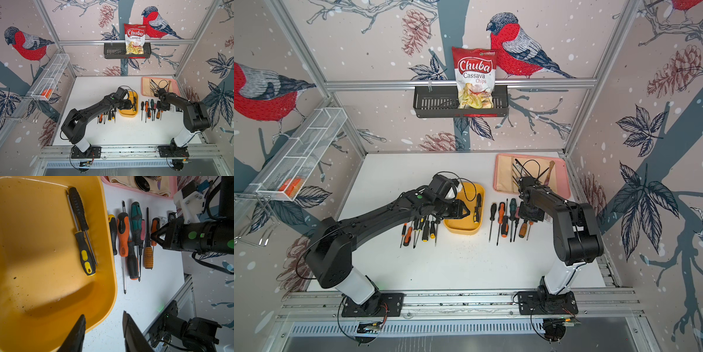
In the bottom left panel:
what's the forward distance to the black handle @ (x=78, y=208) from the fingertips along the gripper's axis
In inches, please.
5.5 inches
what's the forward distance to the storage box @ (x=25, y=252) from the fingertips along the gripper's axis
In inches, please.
3.2 inches
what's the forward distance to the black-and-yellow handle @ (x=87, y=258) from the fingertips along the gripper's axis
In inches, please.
4.3 inches
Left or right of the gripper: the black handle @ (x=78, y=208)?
left
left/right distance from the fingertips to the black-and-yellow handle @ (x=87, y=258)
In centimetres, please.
3.3 centimetres to the left
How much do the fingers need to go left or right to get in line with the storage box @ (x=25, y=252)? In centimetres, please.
12.3 centimetres to the left
